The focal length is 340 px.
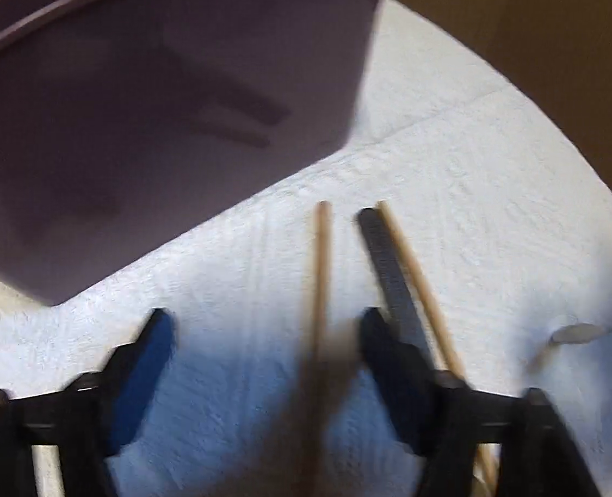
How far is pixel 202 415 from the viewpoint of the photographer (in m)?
0.106

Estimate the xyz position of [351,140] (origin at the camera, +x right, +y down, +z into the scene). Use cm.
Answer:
(2.5, -5.5, 16.7)

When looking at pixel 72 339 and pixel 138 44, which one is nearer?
pixel 138 44

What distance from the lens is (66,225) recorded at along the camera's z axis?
0.087 metres

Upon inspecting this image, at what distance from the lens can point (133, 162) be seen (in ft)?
0.287

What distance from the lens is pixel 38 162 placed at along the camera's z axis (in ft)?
0.209

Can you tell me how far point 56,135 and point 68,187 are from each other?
20mm

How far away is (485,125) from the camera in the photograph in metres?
0.186

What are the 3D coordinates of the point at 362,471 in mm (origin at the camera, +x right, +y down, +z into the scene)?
(23, 81, 102)

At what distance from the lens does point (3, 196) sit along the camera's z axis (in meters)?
0.062

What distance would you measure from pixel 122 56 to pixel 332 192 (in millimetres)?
108

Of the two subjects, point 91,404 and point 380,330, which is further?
point 380,330

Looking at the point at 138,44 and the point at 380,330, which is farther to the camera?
the point at 380,330

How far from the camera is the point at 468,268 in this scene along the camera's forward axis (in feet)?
0.462

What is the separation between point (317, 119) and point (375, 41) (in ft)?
0.469

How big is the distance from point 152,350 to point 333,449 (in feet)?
0.234

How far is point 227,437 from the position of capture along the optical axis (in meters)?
0.103

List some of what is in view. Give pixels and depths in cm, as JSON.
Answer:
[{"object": "wooden chopstick", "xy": [319, 287], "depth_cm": 13.1}, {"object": "dark flat utensil handle", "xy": [388, 271], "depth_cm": 13.6}]
